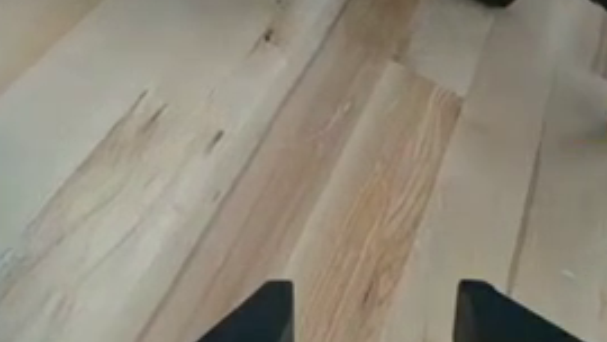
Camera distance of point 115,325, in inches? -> Around 9.6 inches.
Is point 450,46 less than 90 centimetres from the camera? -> Yep.
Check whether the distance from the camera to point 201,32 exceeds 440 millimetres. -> Nope.
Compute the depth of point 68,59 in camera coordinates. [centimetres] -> Around 31.2 centimetres.
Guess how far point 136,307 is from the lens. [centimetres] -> Around 25.0 centimetres.
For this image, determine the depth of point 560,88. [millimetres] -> Around 407 millimetres.
